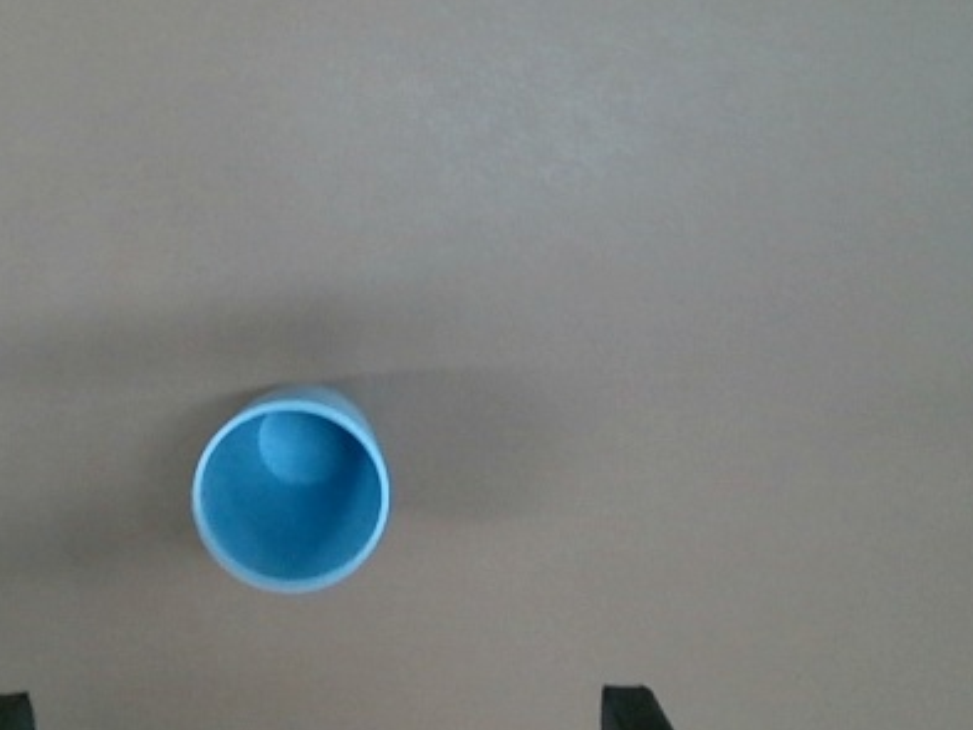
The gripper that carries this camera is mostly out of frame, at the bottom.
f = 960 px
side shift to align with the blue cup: left by 3.1 centimeters
